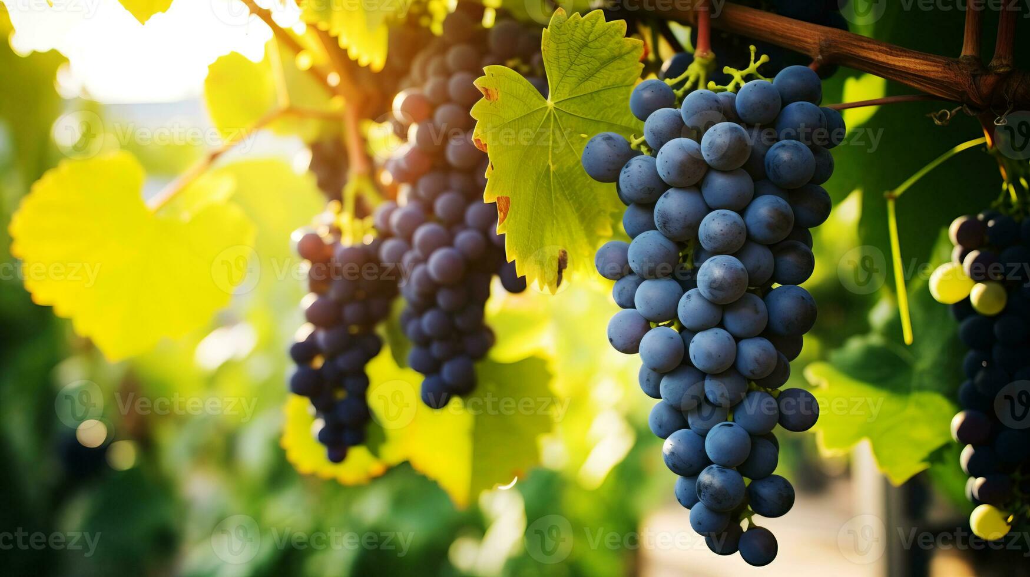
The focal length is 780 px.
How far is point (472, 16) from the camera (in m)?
0.37
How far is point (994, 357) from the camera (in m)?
0.34
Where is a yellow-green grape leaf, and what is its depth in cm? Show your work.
Pixel: (556, 143)
Opposite edges: (532, 281), (581, 17)
Size in the image = √((581 − 532)² + (281 − 17)²) = 269 px
Real size ≈ 10.1 cm
Distance from the camera = focal length × real size ÷ size in the image = 780 × 10.1 ÷ 269 = 29.3 cm
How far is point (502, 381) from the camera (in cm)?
42.9
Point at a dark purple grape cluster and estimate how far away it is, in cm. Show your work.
Pixel: (447, 205)
Opposite edges: (438, 406), (463, 4)
Size in the image = √((463 − 438)² + (406 − 4)²) = 403 px
Real size ≈ 18.7 cm
Distance from the camera = focal length × real size ÷ size in the image = 780 × 18.7 ÷ 403 = 36.2 cm
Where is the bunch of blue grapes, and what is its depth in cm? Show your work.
Pixel: (722, 284)
Opposite edges: (718, 95), (722, 552)
Size in the image = √((722 − 718)² + (552 − 95)²) = 457 px
Real size ≈ 14.8 cm
Distance from the camera = focal length × real size ÷ size in the image = 780 × 14.8 ÷ 457 = 25.3 cm
